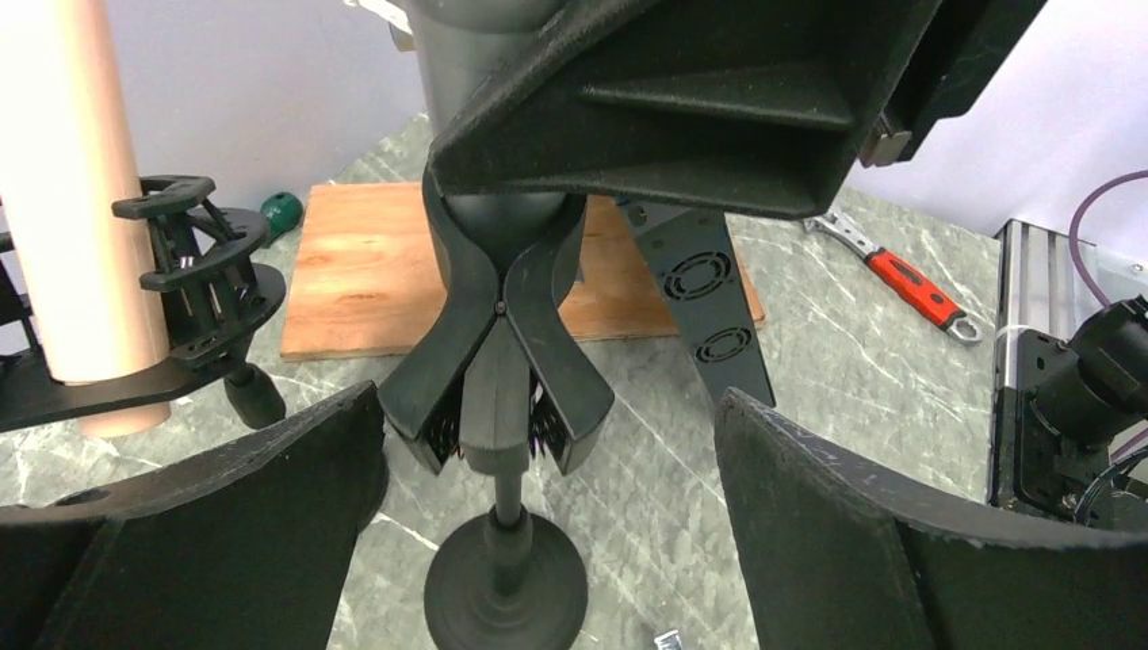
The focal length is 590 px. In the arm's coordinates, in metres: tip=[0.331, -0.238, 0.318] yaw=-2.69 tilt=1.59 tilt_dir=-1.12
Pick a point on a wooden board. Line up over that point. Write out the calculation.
Wooden board: at (368, 294)
Spot straight below the gripper: (548, 397)
Offset right in the picture: about -0.173 m
Offset up in the picture: about 0.286 m
Picture right, in the arm's axes = (cos(yaw), sin(yaw)) = (cos(-2.69), sin(-2.69)) = (-0.900, -0.436)
Picture up, in the arm's axes = (-sin(yaw), cos(yaw)) = (0.436, -0.900)
Move = offset right * picture right + offset up * picture up = -0.173 * (-0.900, -0.436) + 0.286 * (0.436, -0.900) = (0.280, -0.182) m
Goal = tip + move = (0.331, -0.238) + (0.280, -0.182) = (0.611, -0.420) m
Distance to move = sqrt(0.280^2 + (-0.182)^2) = 0.334 m
Lined up already (within 0.02 m)? 0.334 >= 0.02, so no
